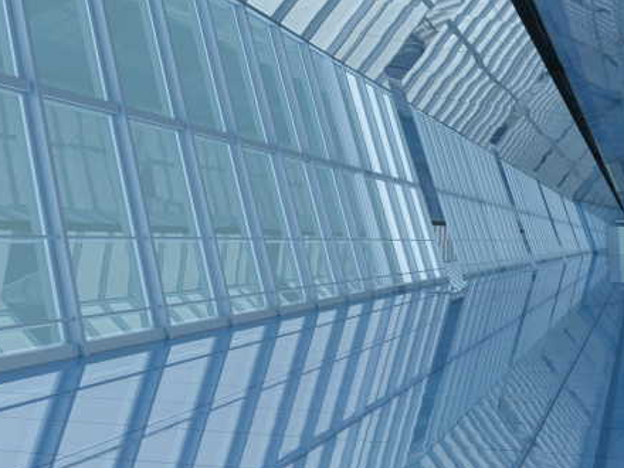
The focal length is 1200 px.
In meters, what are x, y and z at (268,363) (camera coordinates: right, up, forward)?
(-0.35, -0.97, 10.54)

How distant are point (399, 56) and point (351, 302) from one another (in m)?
4.54

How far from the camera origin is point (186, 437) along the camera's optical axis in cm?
677

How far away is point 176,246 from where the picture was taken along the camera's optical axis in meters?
31.6

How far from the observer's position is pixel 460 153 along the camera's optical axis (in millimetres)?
42084

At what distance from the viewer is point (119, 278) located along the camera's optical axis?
106 feet

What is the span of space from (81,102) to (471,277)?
77.4ft

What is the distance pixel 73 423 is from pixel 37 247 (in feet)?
92.1

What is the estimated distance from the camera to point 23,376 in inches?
364

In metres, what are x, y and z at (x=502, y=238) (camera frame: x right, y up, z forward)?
(6.52, -0.04, 43.36)

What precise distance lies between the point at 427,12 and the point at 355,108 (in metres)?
9.40

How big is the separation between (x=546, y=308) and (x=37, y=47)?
21.6m

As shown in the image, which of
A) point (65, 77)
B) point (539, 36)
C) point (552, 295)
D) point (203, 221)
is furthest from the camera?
point (65, 77)

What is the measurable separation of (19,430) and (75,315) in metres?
3.98

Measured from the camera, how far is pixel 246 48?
18.9 m

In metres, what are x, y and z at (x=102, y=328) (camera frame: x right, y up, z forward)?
(-5.33, -2.21, 32.87)

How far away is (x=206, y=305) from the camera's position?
31.3 metres

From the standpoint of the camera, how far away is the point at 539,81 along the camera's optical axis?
2121cm

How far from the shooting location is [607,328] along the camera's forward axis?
15644mm

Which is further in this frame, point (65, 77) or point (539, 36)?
point (65, 77)

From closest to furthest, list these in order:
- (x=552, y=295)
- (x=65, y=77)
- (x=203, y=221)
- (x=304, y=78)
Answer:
1. (x=203, y=221)
2. (x=552, y=295)
3. (x=65, y=77)
4. (x=304, y=78)

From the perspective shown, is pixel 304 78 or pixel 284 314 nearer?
pixel 284 314
